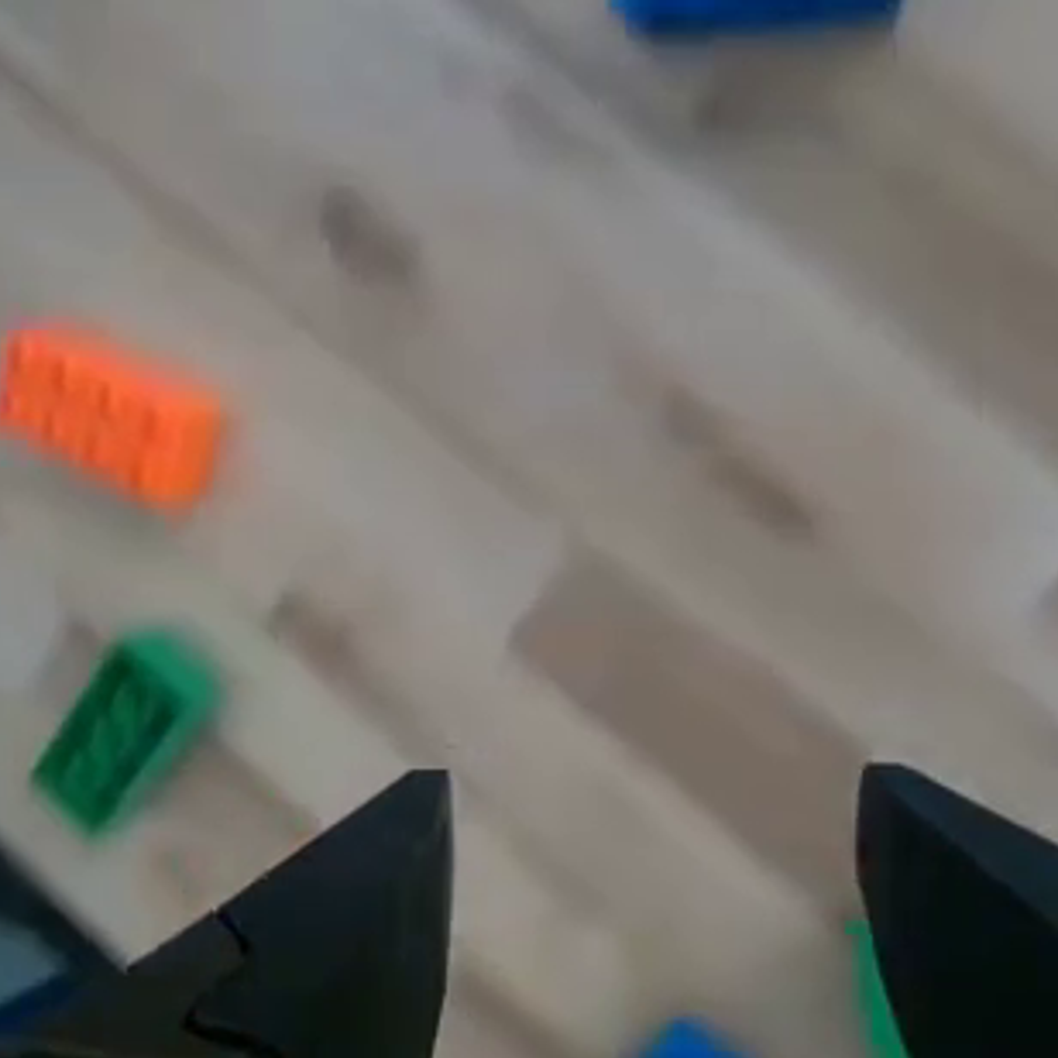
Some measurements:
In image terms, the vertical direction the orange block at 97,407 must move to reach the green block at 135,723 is down.
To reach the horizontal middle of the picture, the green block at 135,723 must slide right.
